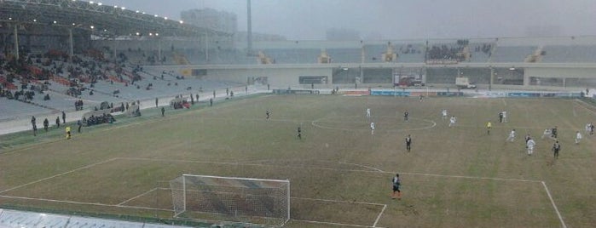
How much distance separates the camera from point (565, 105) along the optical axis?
191ft

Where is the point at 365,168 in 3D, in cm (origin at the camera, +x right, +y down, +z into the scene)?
(330, 265, 2612)

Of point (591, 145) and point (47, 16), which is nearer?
point (591, 145)

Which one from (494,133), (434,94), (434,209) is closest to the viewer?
(434,209)

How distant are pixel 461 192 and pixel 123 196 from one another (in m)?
13.6

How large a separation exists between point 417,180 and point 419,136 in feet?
43.8

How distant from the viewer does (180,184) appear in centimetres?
2084

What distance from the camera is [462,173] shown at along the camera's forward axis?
24641 millimetres

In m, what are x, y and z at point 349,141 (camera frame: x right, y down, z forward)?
(3.30, 1.79, 34.41)

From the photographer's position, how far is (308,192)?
21.5 metres

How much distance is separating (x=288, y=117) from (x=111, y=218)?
3399 centimetres

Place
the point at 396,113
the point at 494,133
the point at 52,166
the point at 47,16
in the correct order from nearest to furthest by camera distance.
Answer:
the point at 52,166
the point at 494,133
the point at 396,113
the point at 47,16

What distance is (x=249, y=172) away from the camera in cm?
2530

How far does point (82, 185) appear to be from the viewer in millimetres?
23516

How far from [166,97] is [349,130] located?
33.7m

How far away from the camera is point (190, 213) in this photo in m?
18.9

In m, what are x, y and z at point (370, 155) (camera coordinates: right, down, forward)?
(4.01, 2.29, 29.47)

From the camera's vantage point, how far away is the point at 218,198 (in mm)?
19141

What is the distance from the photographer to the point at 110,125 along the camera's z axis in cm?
4409

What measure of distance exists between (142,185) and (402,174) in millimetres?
11691

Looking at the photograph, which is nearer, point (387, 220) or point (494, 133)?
point (387, 220)

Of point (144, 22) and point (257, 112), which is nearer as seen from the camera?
point (257, 112)

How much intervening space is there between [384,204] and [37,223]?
11554 mm
